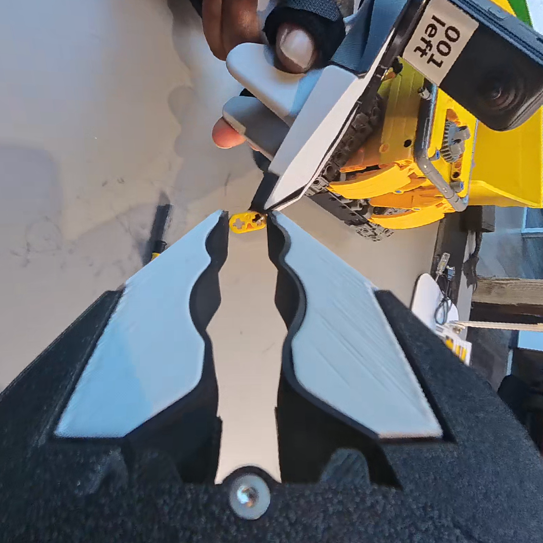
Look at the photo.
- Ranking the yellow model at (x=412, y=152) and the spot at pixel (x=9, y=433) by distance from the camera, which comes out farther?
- The yellow model at (x=412, y=152) is further.
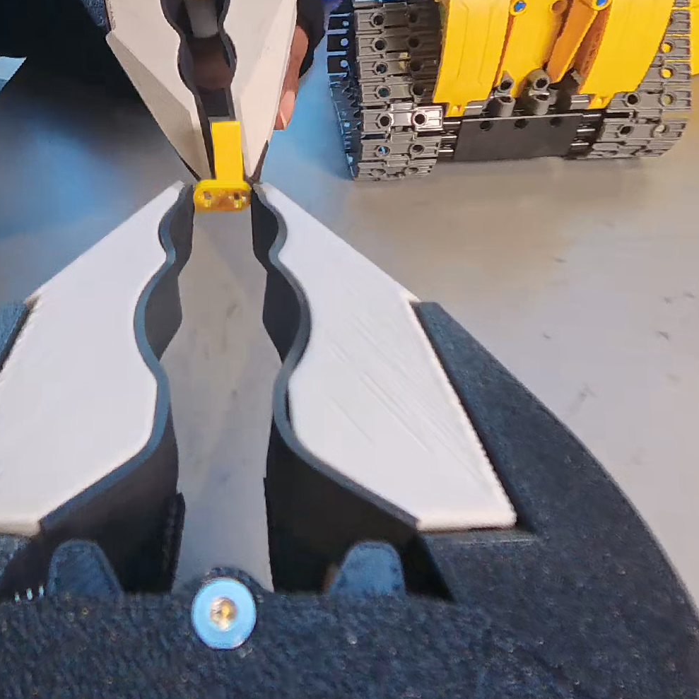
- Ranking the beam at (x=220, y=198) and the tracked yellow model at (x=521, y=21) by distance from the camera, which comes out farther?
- The tracked yellow model is further.
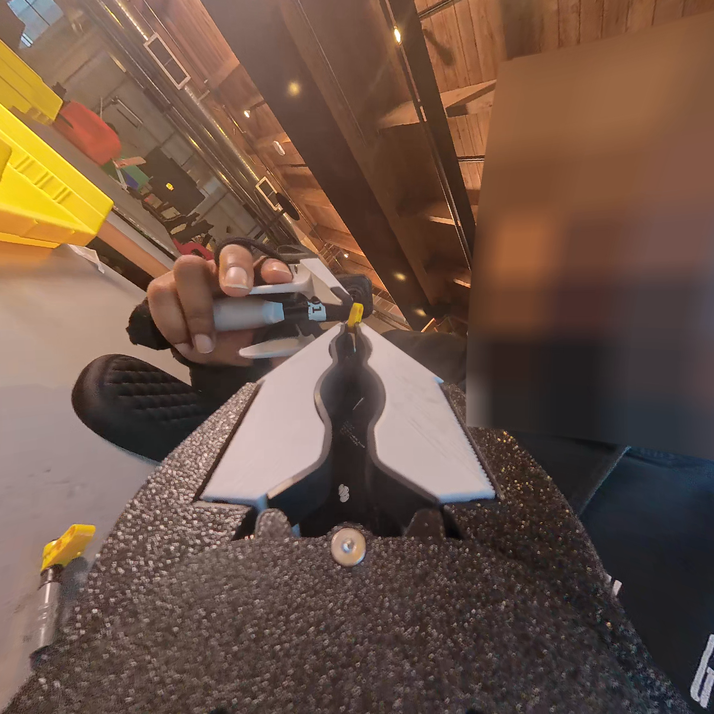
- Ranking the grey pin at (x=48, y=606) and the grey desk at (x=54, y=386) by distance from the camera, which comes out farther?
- The grey desk is further.
